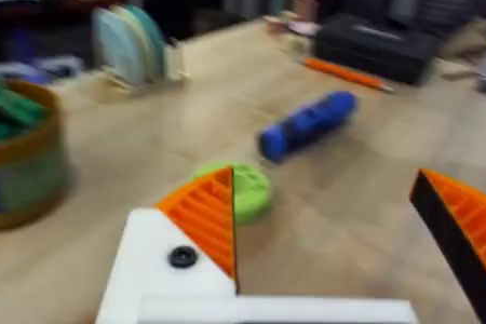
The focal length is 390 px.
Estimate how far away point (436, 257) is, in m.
0.396
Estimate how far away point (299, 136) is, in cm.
52.2
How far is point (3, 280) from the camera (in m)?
0.334
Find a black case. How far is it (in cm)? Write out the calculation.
Position in the image: (391, 53)
Endpoints: (317, 33), (430, 62)
Size in the image = √((430 − 317)² + (62 − 33)²) = 117 px
Physical size ≈ 22.1 cm
Depth = focal length × physical size / size in the image = 390 × 22.1 / 117 = 73.7 cm
